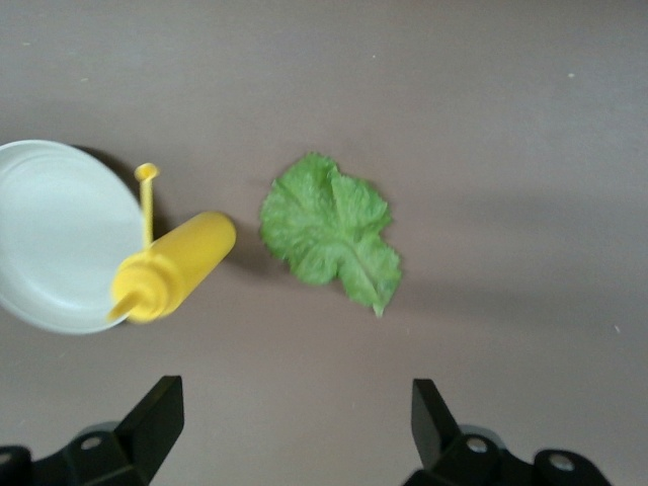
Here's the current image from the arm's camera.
Q1. Could you estimate how far the yellow squeeze bottle at (156, 277) is from the fingertips of the gripper (cm)?
A1. 13.7 centimeters

Q2. Could you estimate how far the green lettuce leaf at (325, 218) is from the fingertips of the gripper (cm)?
A2. 22.3 centimeters

Q3. Could you estimate how far the smooth pale plate at (71, 218) is from the fingertips of the gripper (cm)?
A3. 35.3 centimeters

